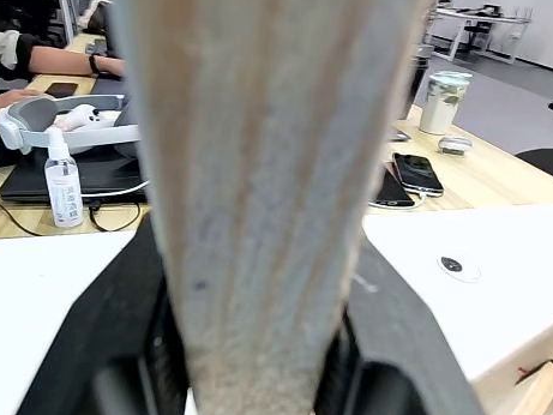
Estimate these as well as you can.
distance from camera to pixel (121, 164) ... 61 centimeters.
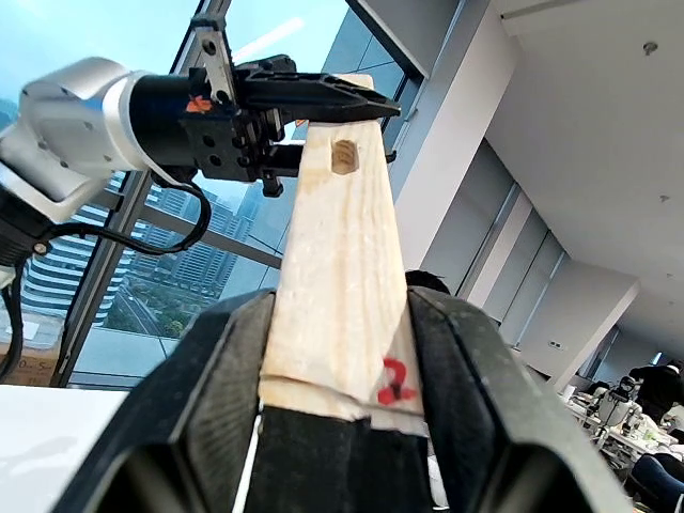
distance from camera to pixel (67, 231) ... 25 centimeters.
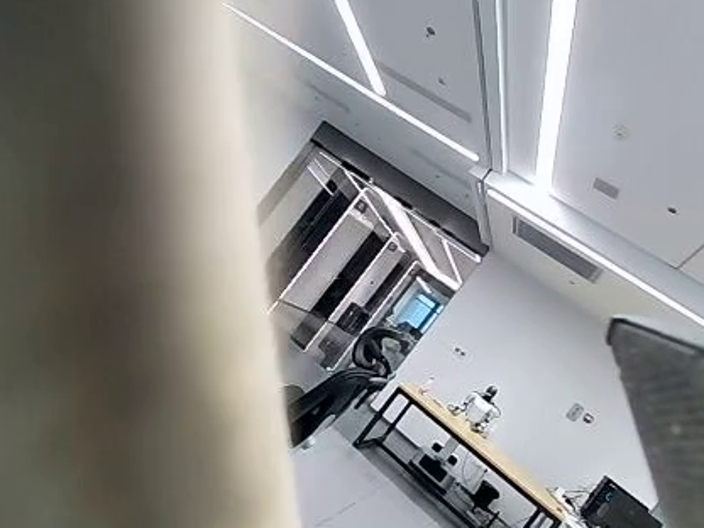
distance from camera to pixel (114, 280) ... 6 centimeters.
